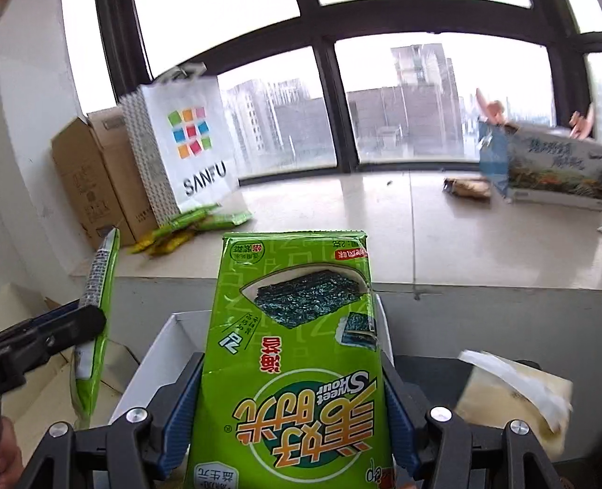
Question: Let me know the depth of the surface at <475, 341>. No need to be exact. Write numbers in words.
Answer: three hundred twenty-one millimetres

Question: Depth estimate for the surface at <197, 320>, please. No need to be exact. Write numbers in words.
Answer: three hundred eighty millimetres

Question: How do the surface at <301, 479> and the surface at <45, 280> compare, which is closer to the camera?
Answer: the surface at <301, 479>

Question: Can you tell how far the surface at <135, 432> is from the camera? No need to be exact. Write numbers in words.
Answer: fifty-six millimetres

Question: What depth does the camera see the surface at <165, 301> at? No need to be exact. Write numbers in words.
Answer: five hundred five millimetres

